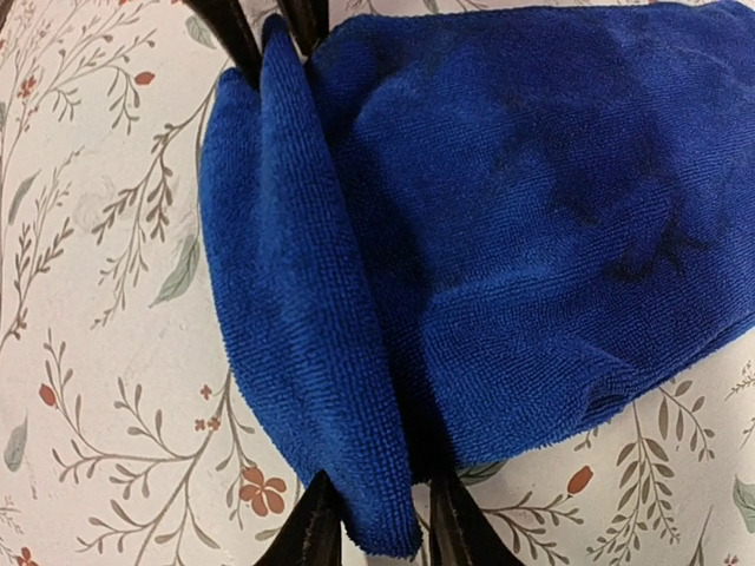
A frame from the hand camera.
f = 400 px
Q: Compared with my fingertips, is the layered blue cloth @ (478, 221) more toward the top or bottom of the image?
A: top
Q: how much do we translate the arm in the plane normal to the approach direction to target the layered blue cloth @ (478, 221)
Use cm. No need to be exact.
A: right 3, up 6
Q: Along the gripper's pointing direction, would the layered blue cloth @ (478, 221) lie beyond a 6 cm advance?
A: no
